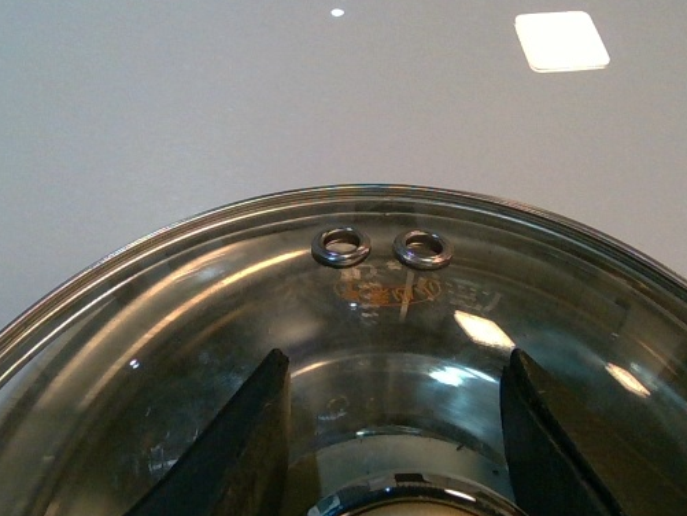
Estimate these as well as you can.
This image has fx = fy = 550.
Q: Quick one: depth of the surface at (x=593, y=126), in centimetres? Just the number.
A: 39.1
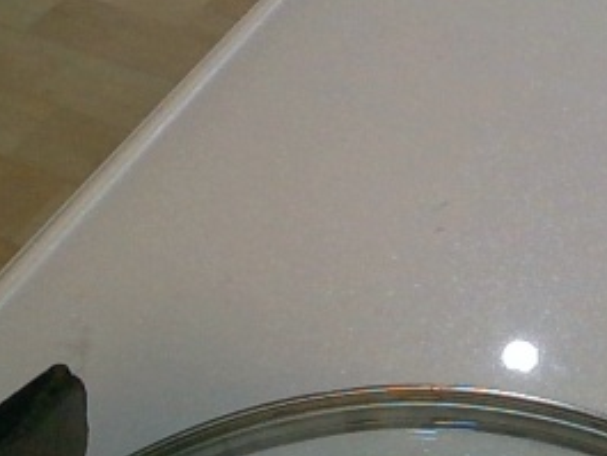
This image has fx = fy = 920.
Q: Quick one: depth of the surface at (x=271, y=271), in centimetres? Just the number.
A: 25.8
